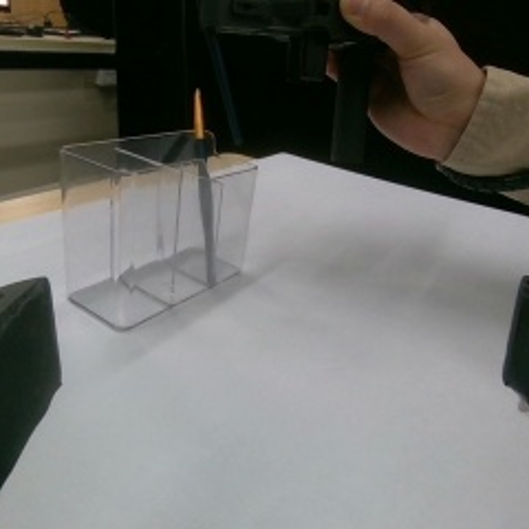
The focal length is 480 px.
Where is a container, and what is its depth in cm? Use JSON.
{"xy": [139, 236], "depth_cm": 27.1}
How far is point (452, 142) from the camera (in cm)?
32.7
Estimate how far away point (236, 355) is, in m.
0.28
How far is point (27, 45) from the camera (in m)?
1.40
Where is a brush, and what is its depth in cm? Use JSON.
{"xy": [203, 203], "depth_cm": 30.5}
